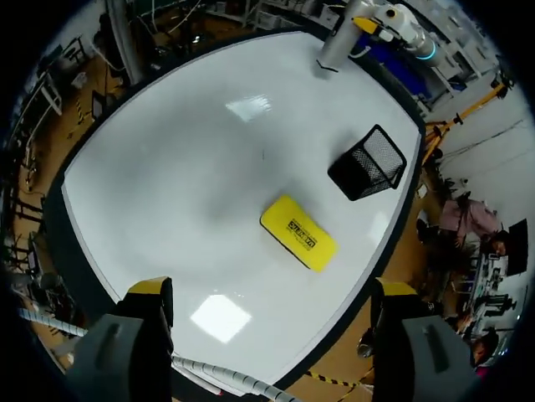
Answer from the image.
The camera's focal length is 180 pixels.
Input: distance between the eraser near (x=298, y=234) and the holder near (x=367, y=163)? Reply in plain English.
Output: Estimated: 13.1cm.
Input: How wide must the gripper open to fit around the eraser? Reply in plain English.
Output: I'd estimate 5.1cm.
